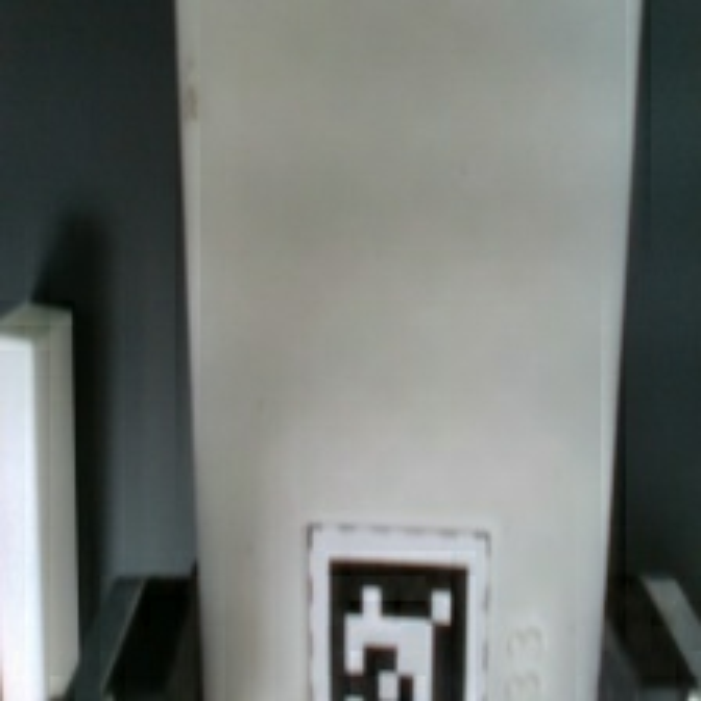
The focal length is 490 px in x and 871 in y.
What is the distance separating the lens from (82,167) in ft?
0.663

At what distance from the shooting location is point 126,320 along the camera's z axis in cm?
20.9

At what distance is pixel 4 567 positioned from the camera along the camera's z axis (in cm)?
19.6

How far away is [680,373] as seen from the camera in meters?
0.221

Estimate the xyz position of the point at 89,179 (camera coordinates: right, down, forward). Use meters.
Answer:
(-0.109, -0.038, 0.203)

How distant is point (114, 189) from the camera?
20.3 centimetres

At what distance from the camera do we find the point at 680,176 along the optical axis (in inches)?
8.28

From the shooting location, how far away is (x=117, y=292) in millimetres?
208

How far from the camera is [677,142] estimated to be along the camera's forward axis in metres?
0.208

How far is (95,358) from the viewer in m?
0.211
